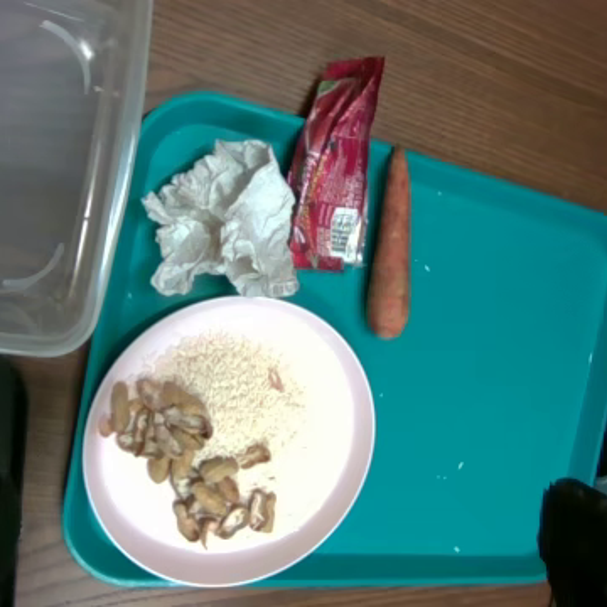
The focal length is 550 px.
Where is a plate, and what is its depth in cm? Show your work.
Location: (273, 322)
Opposite edges: (85, 441), (373, 441)
Size in the image = 373 - 85 = 288 px
Real size ~ 18.6 cm
Depth = focal length * real size / size in the image = 550 * 18.6 / 288 = 35.5 cm
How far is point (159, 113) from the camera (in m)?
0.312
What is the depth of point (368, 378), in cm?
39.0
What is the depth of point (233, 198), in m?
0.307
